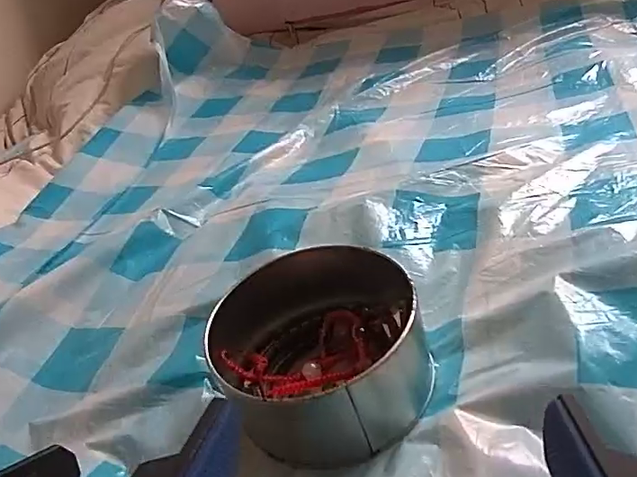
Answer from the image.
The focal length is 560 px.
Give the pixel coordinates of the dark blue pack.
Not visible.
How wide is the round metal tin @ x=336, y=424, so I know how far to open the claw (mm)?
91
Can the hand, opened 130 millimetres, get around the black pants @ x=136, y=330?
Not visible.
